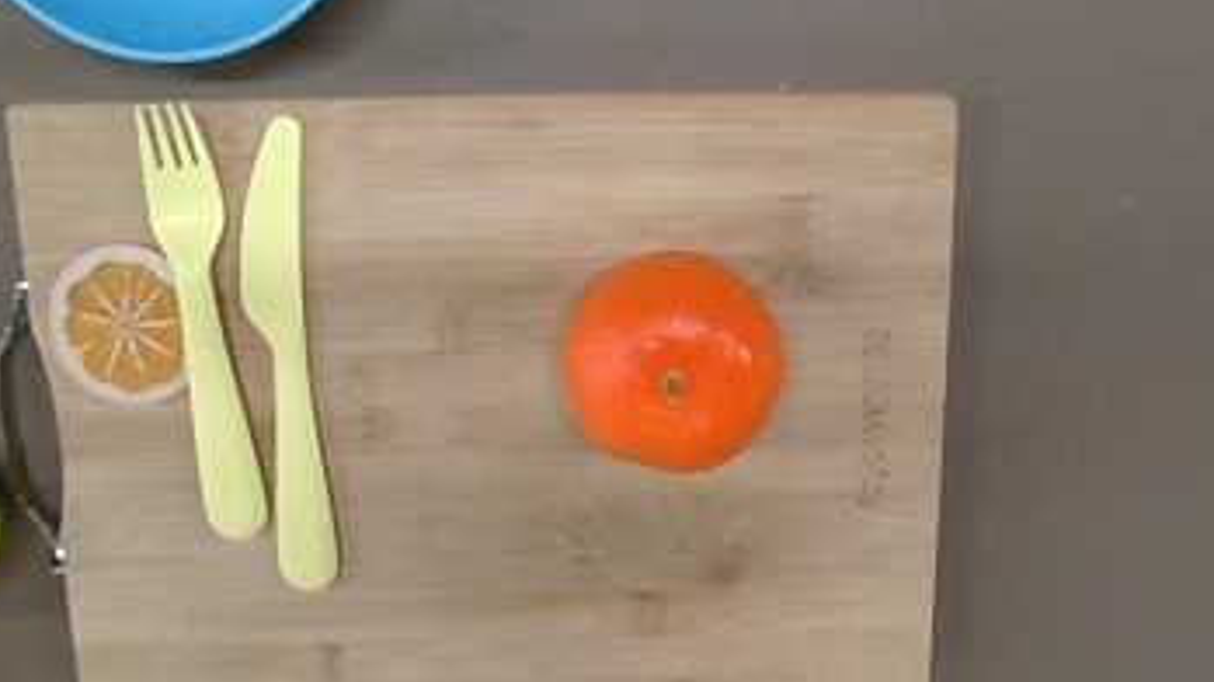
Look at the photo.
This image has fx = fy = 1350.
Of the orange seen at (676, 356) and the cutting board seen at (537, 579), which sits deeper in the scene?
cutting board
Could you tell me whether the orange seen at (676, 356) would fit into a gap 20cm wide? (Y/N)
Y
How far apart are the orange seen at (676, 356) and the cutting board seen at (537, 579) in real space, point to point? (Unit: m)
0.125
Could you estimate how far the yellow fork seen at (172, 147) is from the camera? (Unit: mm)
462
